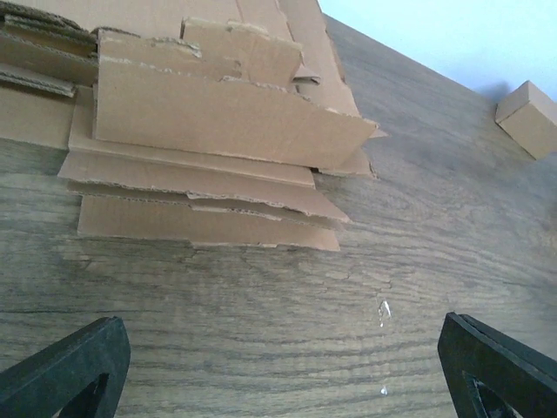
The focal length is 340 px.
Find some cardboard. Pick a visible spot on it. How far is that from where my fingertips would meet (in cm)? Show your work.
Where the fingertips would meet: pixel (284, 336), depth ≈ 9.5 cm
Cardboard: pixel (105, 217), depth ≈ 19.1 cm
Ahead = object depth − fingertip depth = 19.1 − 9.5 = 9.6 cm
Right of the fingertips ≈ -10.0 cm
Down from the fingertips ≈ -3.2 cm
Total distance = √(ahead² + right² + down²) = √(9.6² + (-10.0)² + (-3.2)²) = 14.2 cm
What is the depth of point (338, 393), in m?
0.222
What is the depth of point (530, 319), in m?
0.368
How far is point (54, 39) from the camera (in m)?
0.206
